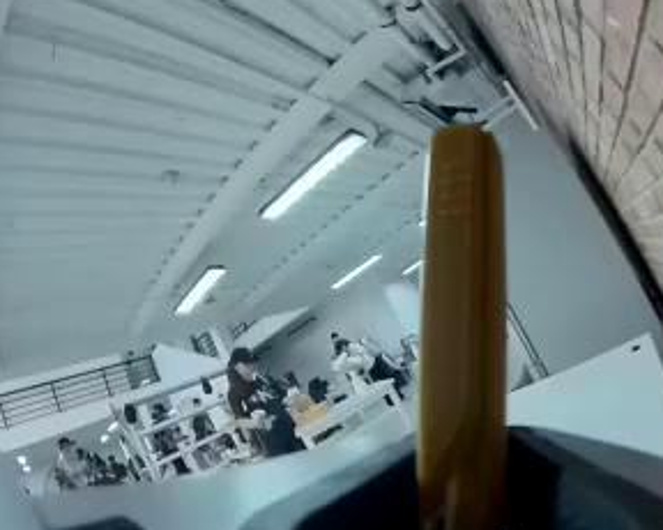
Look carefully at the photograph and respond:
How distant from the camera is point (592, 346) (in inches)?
40.72

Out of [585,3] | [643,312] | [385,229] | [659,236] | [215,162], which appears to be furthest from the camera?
[385,229]

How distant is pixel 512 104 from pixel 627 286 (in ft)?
4.155

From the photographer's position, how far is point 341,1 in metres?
1.929

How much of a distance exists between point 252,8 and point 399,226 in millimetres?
4017

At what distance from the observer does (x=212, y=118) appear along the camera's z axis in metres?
2.542

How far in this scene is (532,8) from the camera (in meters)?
0.499

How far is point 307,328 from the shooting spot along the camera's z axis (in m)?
6.406

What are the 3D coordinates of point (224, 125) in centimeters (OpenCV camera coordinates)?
(-83.7, -100.6, 264.1)

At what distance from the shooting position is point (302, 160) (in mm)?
3407

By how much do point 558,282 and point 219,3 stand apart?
2.205 meters

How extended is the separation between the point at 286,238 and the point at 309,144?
192.5 centimetres

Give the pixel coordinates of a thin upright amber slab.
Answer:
(463, 397)

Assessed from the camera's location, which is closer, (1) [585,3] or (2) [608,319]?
(1) [585,3]

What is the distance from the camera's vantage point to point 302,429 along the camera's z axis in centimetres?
256.4

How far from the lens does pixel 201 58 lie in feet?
6.692

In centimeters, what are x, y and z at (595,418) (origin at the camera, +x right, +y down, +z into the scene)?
(44.7, 29.3, 47.4)

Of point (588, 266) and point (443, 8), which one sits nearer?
point (588, 266)
